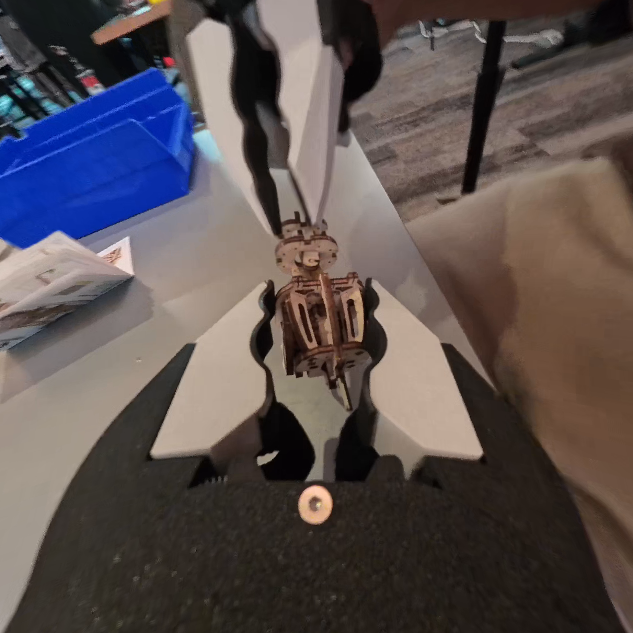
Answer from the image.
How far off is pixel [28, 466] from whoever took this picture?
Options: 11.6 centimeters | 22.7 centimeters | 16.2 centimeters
22.7 centimeters
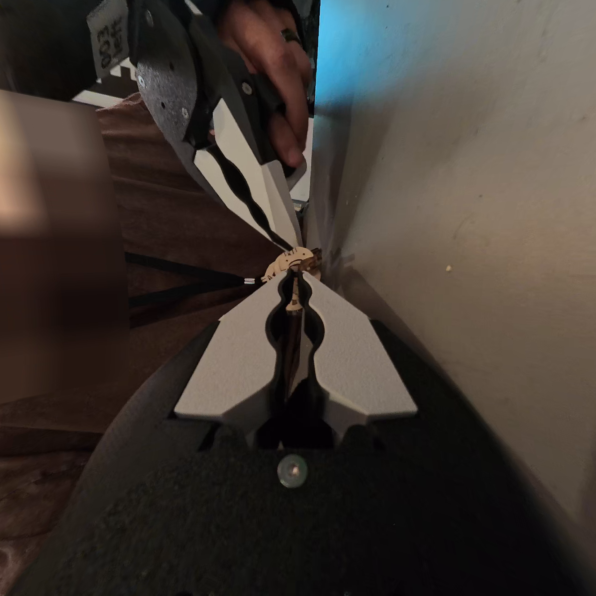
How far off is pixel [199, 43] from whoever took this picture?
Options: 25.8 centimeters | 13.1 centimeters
13.1 centimeters
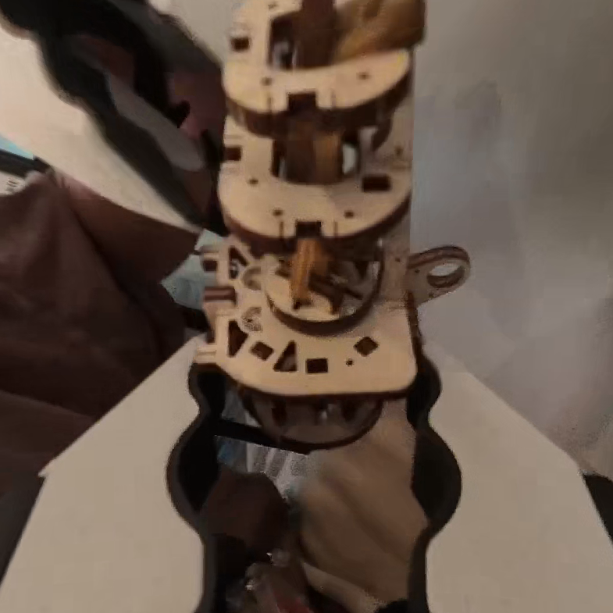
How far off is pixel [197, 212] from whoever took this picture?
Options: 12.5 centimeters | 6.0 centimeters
12.5 centimeters
